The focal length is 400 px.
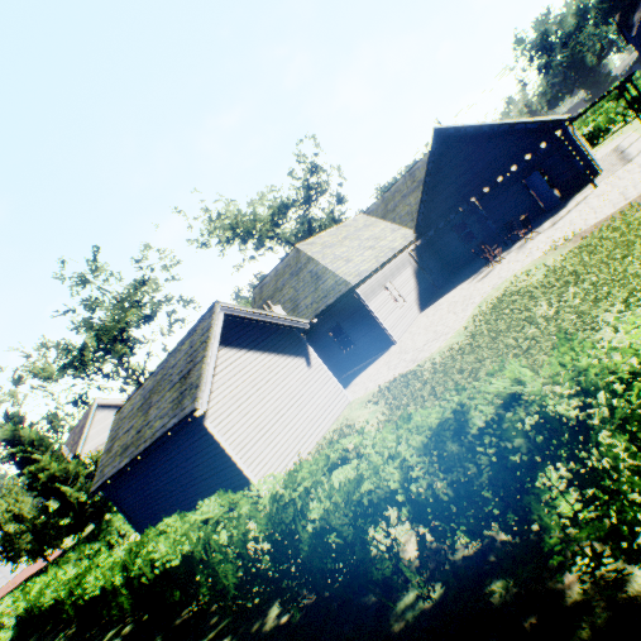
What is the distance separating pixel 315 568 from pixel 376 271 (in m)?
16.4

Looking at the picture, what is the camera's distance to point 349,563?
191 inches

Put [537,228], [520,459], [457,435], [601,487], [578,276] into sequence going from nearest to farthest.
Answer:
1. [601,487]
2. [520,459]
3. [457,435]
4. [578,276]
5. [537,228]

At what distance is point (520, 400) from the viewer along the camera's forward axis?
3712 millimetres

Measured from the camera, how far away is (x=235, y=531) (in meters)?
6.15

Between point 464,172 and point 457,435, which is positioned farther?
point 464,172

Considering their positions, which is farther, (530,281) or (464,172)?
(464,172)

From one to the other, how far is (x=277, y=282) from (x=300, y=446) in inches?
598

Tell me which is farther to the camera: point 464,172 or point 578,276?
point 464,172

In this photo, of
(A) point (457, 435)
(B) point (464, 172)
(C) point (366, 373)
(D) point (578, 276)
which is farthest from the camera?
(B) point (464, 172)

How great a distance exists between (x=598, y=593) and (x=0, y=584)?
66.6 meters

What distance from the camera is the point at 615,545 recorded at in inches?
120

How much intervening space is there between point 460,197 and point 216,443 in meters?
20.4

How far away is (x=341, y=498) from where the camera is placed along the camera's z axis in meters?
4.64

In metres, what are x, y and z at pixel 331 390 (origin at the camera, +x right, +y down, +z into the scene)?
(0.49, 2.62, 15.35)

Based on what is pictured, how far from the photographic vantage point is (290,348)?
49.5ft

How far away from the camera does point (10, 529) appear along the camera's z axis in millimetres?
24826

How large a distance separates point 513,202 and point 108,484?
24639 mm

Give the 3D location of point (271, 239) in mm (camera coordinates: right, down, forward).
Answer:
(-5892, -10027, 50397)

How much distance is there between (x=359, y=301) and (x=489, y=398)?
15477mm

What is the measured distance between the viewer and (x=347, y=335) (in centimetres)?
2128

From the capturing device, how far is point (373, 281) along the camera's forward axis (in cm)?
2063

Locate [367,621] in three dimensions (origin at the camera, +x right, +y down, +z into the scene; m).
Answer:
(0.59, 3.67, 4.96)
